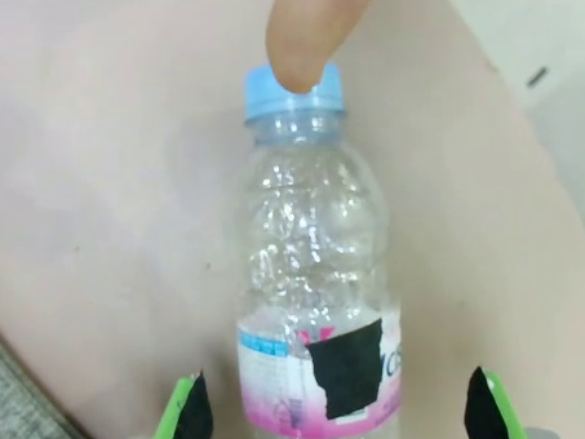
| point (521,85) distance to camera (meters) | 1.091 |
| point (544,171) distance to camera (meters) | 0.188 |
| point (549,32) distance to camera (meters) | 1.089 |
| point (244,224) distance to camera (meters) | 0.149 |
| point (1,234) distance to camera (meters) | 0.168 |
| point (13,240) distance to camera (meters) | 0.168 |
